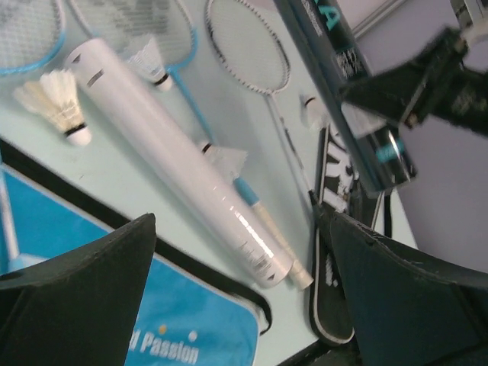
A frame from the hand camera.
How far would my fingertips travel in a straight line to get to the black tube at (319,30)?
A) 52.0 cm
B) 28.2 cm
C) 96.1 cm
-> B) 28.2 cm
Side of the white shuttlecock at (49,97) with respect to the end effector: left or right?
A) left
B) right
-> A) left
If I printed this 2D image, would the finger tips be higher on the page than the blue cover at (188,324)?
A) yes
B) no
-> A) yes
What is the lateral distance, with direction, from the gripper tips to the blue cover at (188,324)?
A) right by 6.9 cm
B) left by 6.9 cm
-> B) left by 6.9 cm
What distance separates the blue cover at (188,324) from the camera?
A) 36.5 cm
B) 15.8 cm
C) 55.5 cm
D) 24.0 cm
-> A) 36.5 cm
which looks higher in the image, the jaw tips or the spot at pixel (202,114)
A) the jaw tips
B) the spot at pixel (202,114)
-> B) the spot at pixel (202,114)
